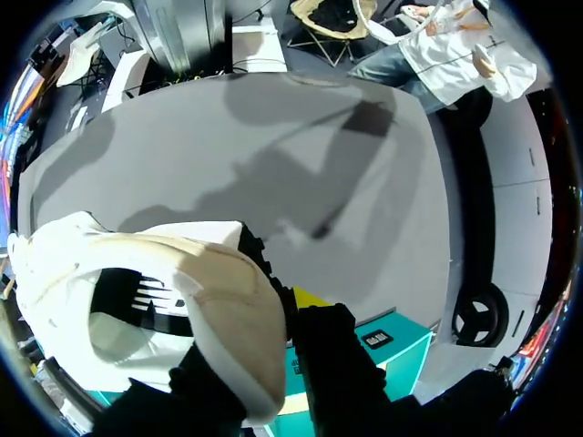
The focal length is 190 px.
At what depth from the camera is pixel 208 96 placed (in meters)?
0.328

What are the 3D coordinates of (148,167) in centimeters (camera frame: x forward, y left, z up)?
(30.4, 27.2, 10.2)

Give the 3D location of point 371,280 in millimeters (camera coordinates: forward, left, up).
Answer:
(385, -191, -140)

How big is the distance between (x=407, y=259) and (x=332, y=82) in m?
0.485

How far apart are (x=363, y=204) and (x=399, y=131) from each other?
0.253 m

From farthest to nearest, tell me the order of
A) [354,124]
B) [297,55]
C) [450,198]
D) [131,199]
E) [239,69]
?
[450,198] → [297,55] → [239,69] → [354,124] → [131,199]

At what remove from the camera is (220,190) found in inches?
13.06

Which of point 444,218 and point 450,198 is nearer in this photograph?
point 444,218

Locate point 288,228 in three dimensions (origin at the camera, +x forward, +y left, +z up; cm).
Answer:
(35.3, -0.5, -2.0)

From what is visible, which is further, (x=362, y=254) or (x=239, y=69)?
(x=239, y=69)

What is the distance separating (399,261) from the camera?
403mm

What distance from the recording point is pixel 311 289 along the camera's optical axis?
35.8 cm

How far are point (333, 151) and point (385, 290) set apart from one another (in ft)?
1.123

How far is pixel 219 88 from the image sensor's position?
33.2cm

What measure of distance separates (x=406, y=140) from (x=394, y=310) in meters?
0.457

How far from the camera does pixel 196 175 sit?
12.73 inches

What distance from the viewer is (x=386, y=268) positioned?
1.293 feet

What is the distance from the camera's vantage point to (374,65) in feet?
2.342

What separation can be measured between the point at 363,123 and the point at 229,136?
12.08 inches

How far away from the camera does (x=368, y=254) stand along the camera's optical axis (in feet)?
1.263

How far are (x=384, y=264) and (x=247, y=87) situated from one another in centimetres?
50.2

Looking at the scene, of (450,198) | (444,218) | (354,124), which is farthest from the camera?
(450,198)

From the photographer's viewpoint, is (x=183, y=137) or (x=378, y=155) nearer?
(x=183, y=137)
